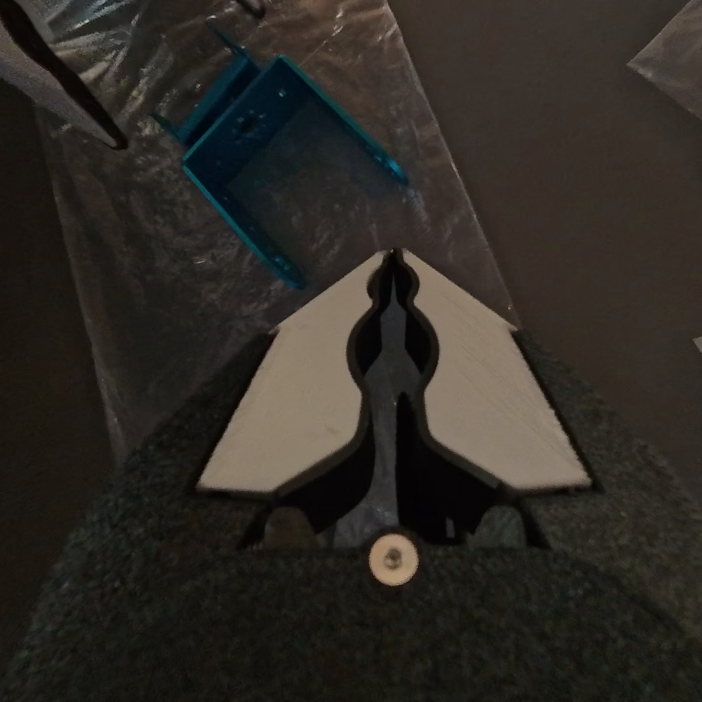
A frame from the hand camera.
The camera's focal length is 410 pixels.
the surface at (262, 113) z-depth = 0.156 meters
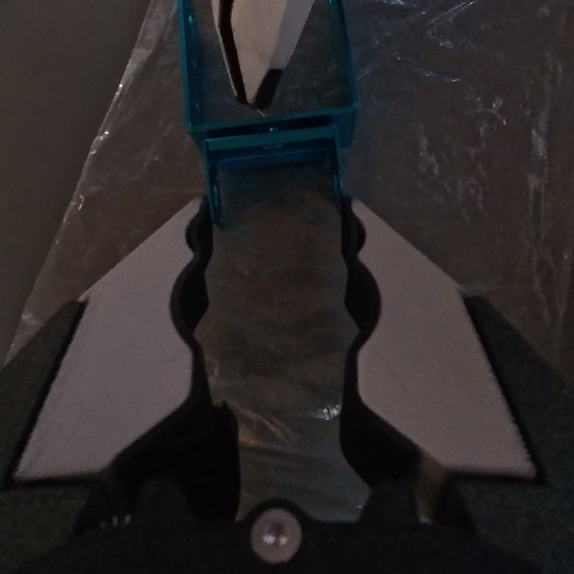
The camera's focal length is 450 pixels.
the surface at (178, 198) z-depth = 0.162 meters
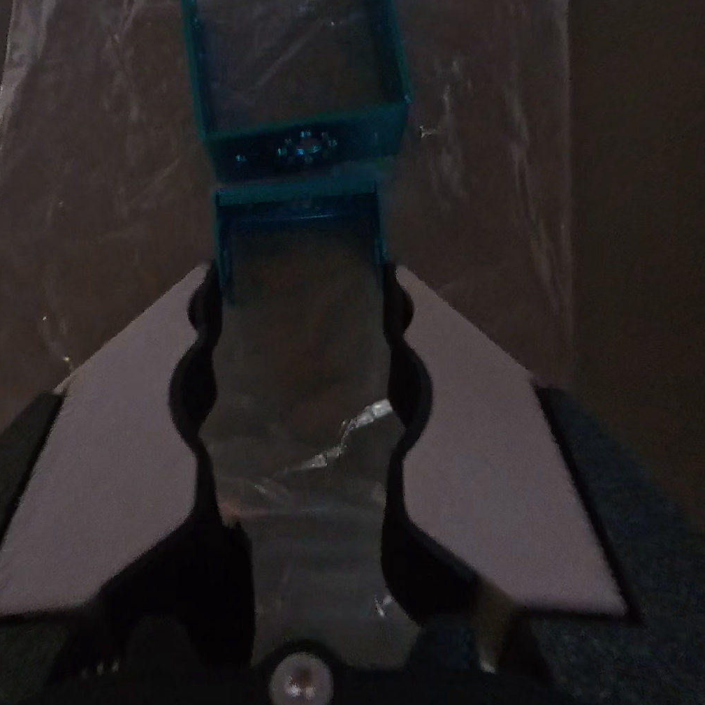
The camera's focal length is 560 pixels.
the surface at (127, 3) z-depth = 0.169 meters
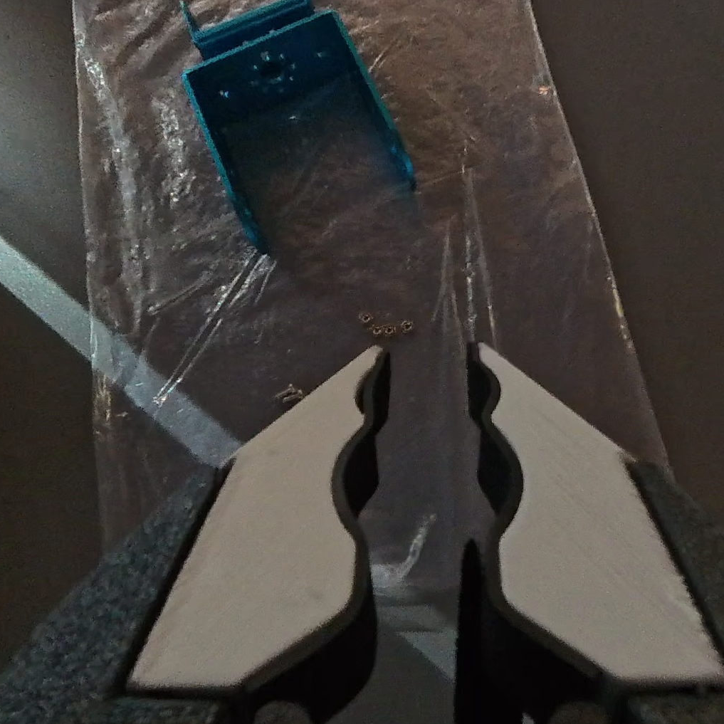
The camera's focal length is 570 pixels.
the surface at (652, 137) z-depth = 0.193 meters
